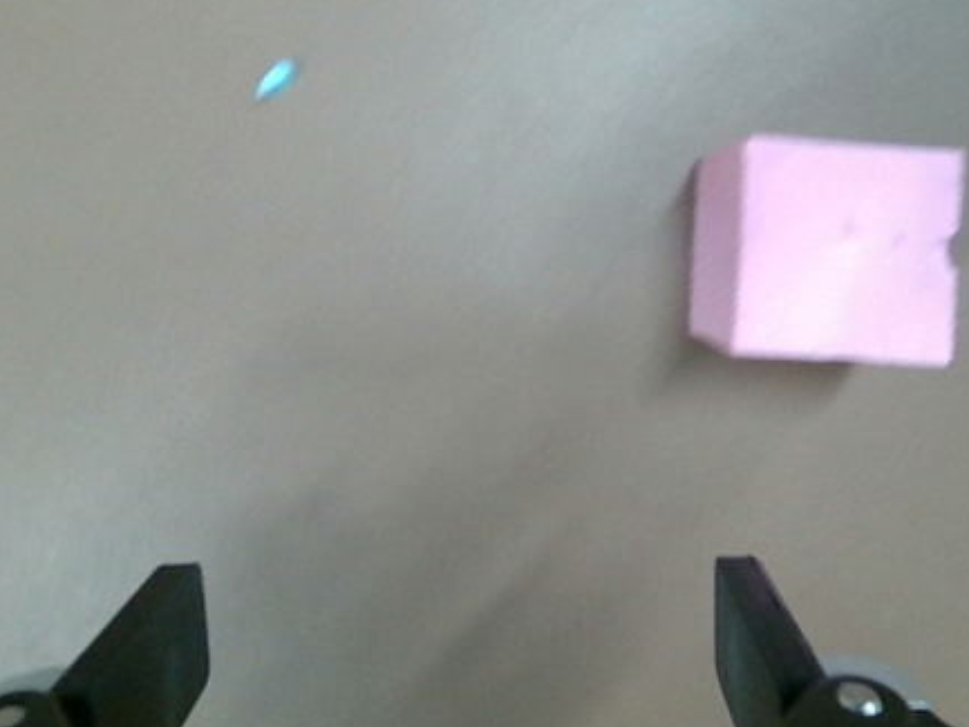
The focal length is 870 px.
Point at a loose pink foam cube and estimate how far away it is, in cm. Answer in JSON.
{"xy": [826, 249], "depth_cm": 24.1}
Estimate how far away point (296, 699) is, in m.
0.294
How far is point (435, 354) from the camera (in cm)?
29.2
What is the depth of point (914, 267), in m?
0.241
